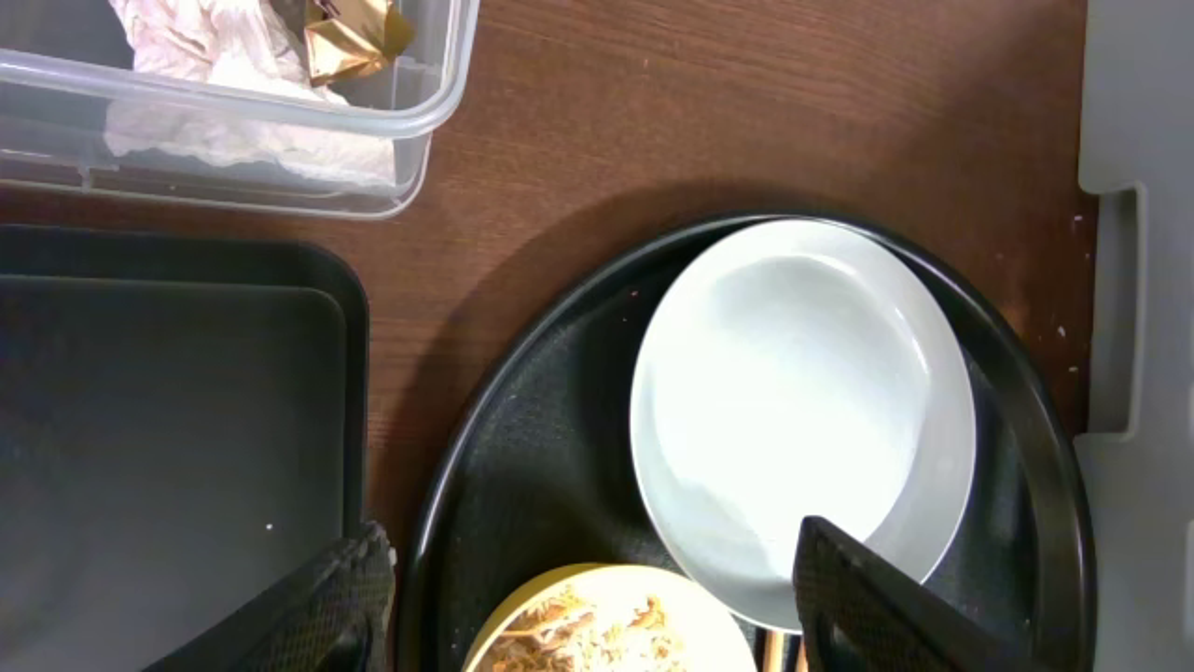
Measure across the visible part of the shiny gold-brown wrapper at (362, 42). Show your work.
Actual span ≈ 3.8 cm
Endpoints: (306, 42), (409, 42)
Span in pixels = 409 − 306 = 103 px
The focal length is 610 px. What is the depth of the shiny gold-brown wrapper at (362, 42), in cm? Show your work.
Depth = focal length × actual span ÷ span in pixels = 610 × 3.8 ÷ 103 = 22.5 cm
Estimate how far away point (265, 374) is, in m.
0.23
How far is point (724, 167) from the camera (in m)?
0.31
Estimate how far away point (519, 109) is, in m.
0.28
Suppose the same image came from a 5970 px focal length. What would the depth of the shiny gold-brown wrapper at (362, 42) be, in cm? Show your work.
Depth = focal length × actual span ÷ span in pixels = 5970 × 3.8 ÷ 103 = 220.3 cm
